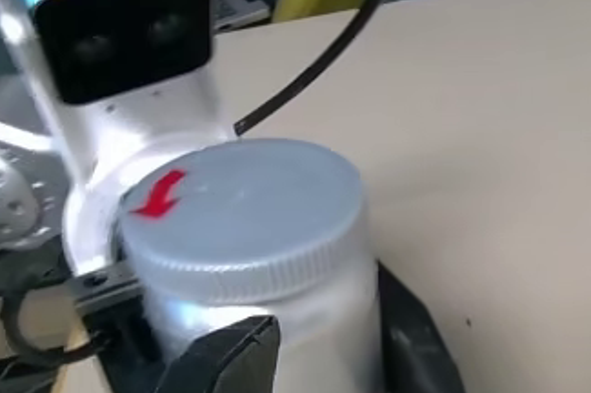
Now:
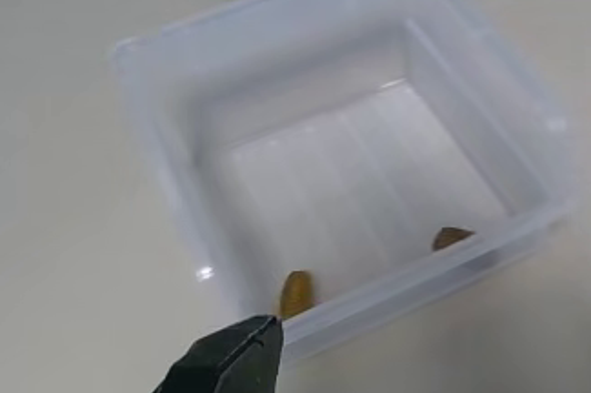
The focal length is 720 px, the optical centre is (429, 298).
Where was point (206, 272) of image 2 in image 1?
out of view
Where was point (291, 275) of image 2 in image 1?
out of view
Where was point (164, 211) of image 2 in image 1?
out of view
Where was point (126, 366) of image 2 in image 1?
out of view
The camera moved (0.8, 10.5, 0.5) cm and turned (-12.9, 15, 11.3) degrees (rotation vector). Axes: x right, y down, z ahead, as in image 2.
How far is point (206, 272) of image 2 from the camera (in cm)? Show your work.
Match in image 1: out of view, so can't triangulate
Depth ~ 22.3 cm
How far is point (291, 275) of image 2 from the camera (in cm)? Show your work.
Match in image 1: out of view, so can't triangulate
Depth ~ 21.6 cm
